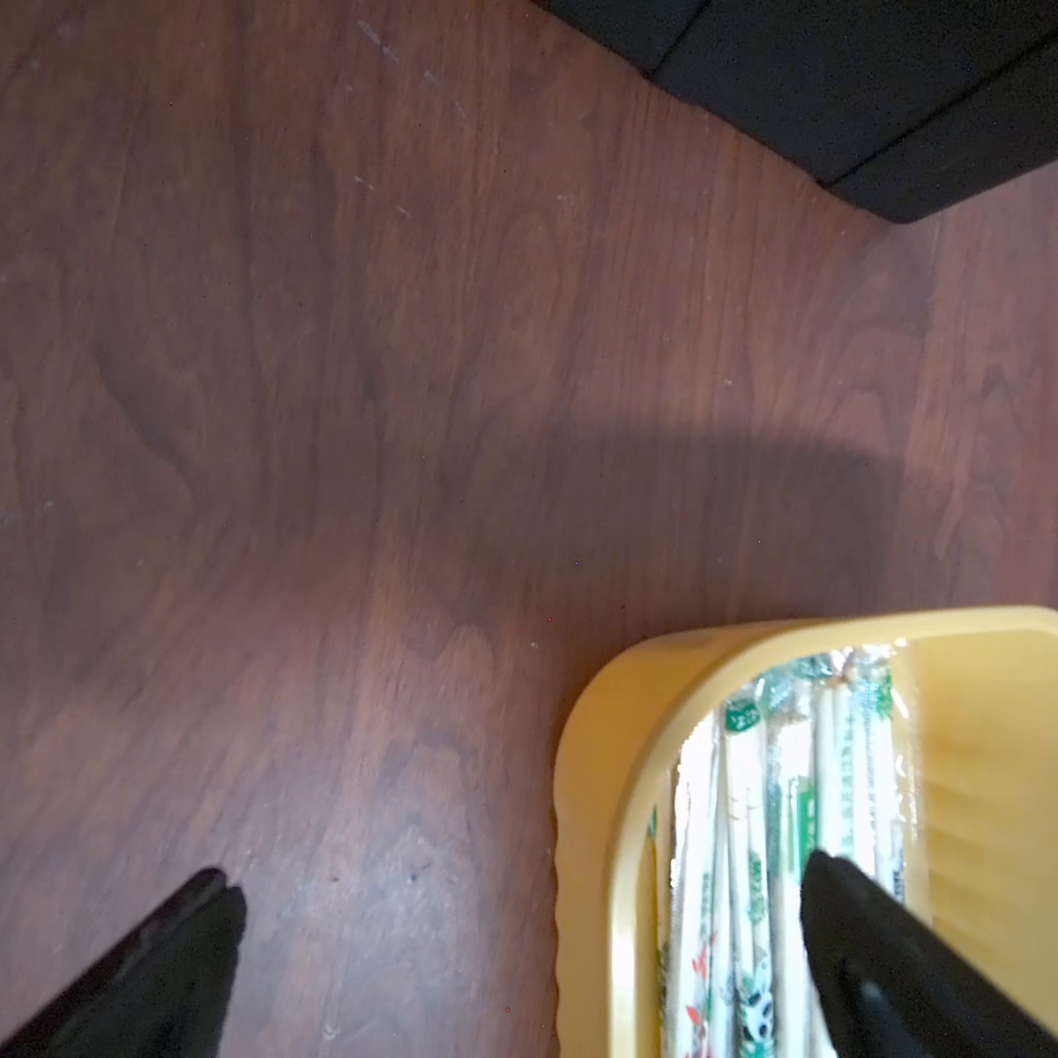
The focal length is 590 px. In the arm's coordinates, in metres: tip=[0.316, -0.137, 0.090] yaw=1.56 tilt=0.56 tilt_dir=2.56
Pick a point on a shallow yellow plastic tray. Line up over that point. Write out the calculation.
Shallow yellow plastic tray: at (1026, 721)
Going straight down, the gripper lands at: (443, 724)
Gap right in the picture: about 0.176 m
Gap up in the picture: about -0.004 m
Picture right, in the arm's axes = (cos(yaw), sin(yaw)) = (cos(1.56), sin(1.56)) = (0.011, 1.000)
Picture up, in the arm's axes = (-sin(yaw), cos(yaw)) = (-1.000, 0.011)
Move = gap right * picture right + gap up * picture up = 0.176 * (0.011, 1.000) + (-0.004) * (-1.000, 0.011) = (0.006, 0.176) m
Goal = tip + move = (0.316, -0.137) + (0.006, 0.176) = (0.322, 0.039) m
Length of the move = sqrt(0.006^2 + 0.176^2) = 0.176 m
Lined up before the move (within 0.02 m)? 0.176 >= 0.02, so no
